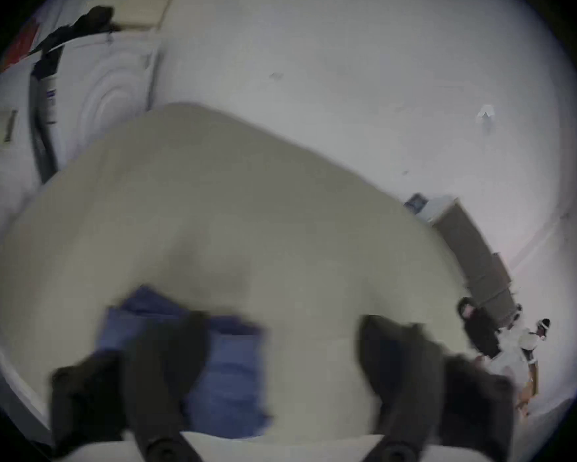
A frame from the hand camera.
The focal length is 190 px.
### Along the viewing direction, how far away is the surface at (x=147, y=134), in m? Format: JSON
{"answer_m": 0.462}

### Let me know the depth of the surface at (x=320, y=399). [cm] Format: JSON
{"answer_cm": 22.2}

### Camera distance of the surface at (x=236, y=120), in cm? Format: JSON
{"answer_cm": 83.4}

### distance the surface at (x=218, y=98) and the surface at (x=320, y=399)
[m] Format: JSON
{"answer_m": 1.147}

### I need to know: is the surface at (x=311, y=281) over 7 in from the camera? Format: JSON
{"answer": true}

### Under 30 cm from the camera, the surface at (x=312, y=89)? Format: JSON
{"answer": false}

